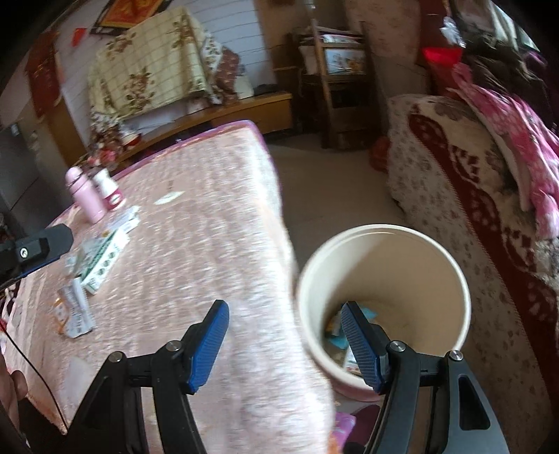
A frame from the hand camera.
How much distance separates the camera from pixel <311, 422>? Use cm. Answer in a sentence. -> Measured from the camera, pixel <311, 422> is 12.4 cm away.
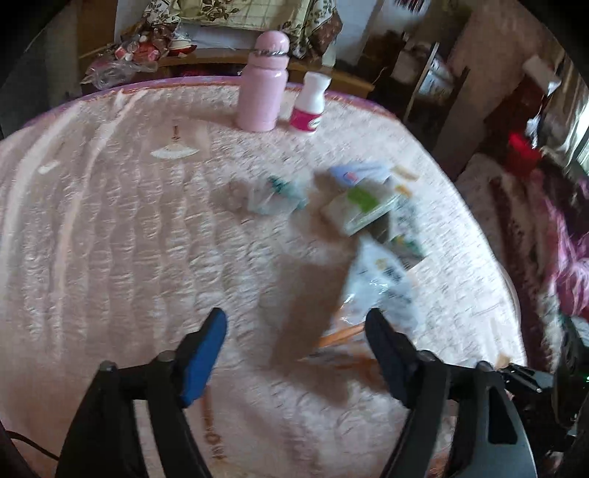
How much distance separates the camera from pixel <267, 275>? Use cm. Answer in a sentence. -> Measured from the camera, pixel <267, 275> is 19.4 cm away.
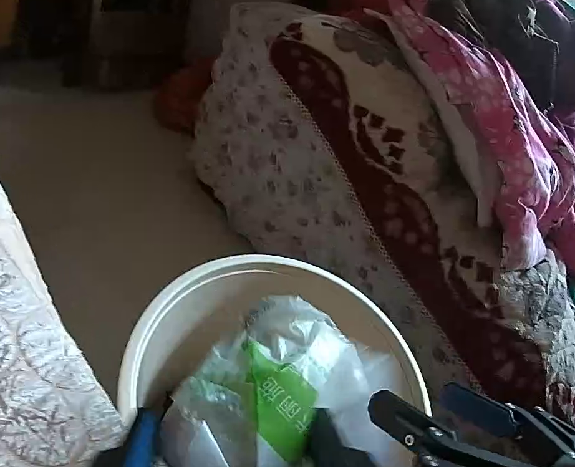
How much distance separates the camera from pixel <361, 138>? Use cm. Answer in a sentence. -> Measured from the camera, pixel <361, 138> is 56.2 cm away.
